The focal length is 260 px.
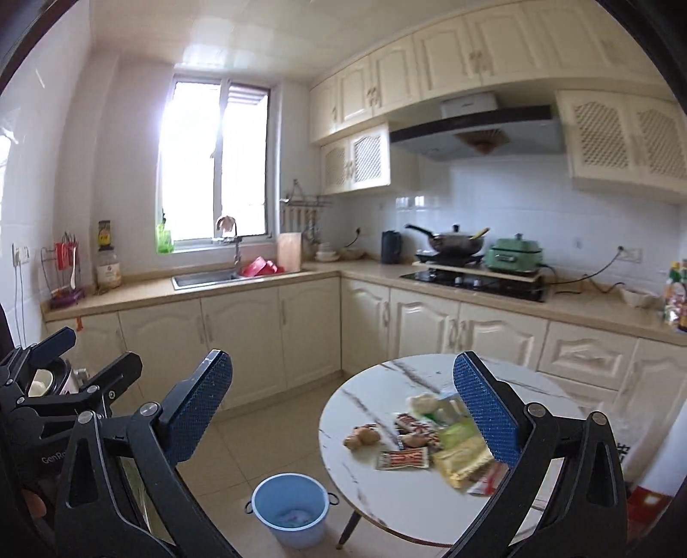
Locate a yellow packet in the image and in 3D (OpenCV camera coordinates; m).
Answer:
(462, 462), at (0.187, 0.283, 0.300)

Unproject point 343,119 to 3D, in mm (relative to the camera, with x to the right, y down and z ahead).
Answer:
(26, -1150, 1701)

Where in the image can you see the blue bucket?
[289, 509]

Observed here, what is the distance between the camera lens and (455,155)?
1.427 metres

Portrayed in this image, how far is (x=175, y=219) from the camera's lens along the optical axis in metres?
1.590

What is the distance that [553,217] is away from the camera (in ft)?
3.559

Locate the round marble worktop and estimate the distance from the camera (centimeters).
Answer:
(378, 498), 26.9 centimeters

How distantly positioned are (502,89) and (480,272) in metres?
0.921

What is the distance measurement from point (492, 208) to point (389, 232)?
75.7 centimetres

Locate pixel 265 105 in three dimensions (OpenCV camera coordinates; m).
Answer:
(-0.639, -1.480, 1.899)

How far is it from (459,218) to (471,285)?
611mm

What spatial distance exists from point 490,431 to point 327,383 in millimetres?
1836

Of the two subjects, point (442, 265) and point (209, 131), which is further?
point (209, 131)

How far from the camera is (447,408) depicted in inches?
15.62

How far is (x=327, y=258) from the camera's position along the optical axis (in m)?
2.029

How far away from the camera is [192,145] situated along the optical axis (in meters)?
1.603

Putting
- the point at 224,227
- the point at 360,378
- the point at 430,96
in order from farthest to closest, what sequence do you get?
the point at 224,227, the point at 430,96, the point at 360,378

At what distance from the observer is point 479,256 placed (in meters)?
1.283

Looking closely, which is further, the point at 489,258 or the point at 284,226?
the point at 284,226

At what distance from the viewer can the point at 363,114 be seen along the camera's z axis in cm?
154.2
